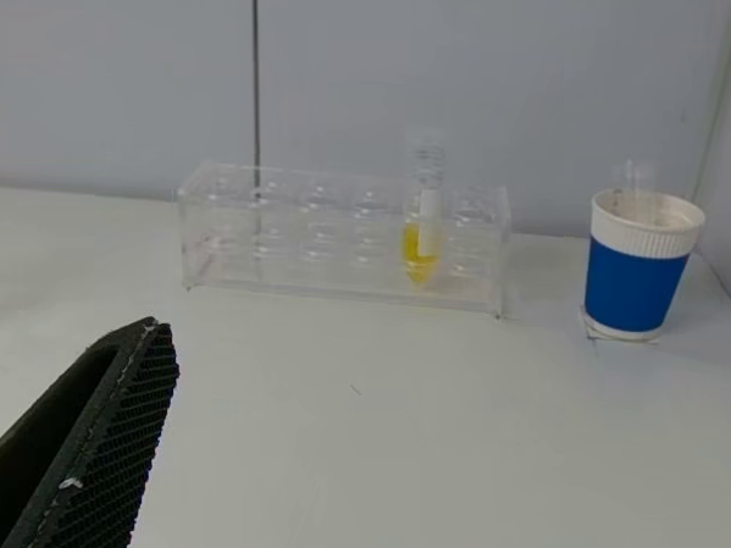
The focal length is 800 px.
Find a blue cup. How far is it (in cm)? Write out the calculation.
Position in the image: (648, 222)
Opposite edges: (637, 339), (650, 194)
Size in the image = √((650 − 637)² + (339 − 194)²) = 146 px
True size ≈ 10.4 cm
Distance from the camera = focal length × true size / size in the image = 800 × 10.4 / 146 = 57.0 cm
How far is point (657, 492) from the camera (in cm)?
42.8
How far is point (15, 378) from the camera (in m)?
0.468
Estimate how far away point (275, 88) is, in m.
0.695
